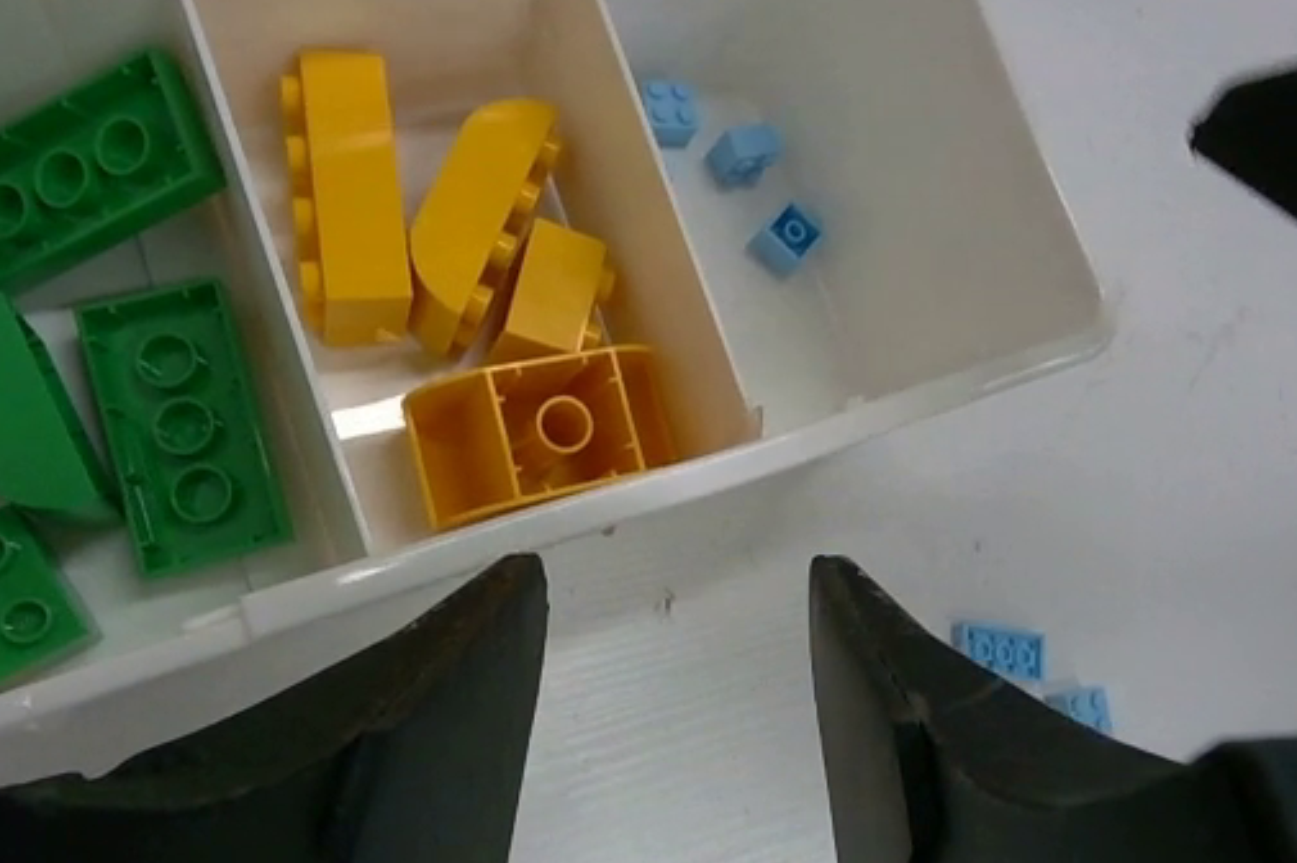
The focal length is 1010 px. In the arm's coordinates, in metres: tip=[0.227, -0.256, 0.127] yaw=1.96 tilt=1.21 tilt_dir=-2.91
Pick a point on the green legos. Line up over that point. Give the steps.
Green legos: at (173, 417)
Going straight down, the gripper lands at: (522, 657)
Error right in the picture ≈ -0.085 m
Error up in the picture ≈ 0.049 m
Picture right, in the arm's axes = (cos(yaw), sin(yaw)) = (cos(1.96), sin(1.96)) = (-0.379, 0.925)
Picture up, in the arm's axes = (-sin(yaw), cos(yaw)) = (-0.925, -0.379)
Move = error right * picture right + error up * picture up = -0.085 * (-0.379, 0.925) + 0.049 * (-0.925, -0.379) = (-0.013, -0.097) m
Target = tip + move = (0.227, -0.256) + (-0.013, -0.097) = (0.214, -0.353) m
Length of the move = sqrt((-0.013)^2 + (-0.097)^2) = 0.098 m
Lined up already (within 0.02 m)? 0.098 >= 0.02, so no
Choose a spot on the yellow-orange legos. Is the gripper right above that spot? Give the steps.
Yellow-orange legos: at (353, 186)
Going straight down, the gripper lands at: (522, 657)
Error right in the picture ≈ -0.053 m
Error up in the picture ≈ 0.101 m
Picture right, in the arm's axes = (cos(yaw), sin(yaw)) = (cos(1.96), sin(1.96)) = (-0.379, 0.925)
Picture up, in the arm's axes = (-sin(yaw), cos(yaw)) = (-0.925, -0.379)
Move = error right * picture right + error up * picture up = -0.053 * (-0.379, 0.925) + 0.101 * (-0.925, -0.379) = (-0.073, -0.087) m
Target = tip + move = (0.227, -0.256) + (-0.073, -0.087) = (0.154, -0.343) m
Length of the move = sqrt((-0.073)^2 + (-0.087)^2) = 0.114 m
Lined up (within 0.02 m)? 0.114 >= 0.02, so no
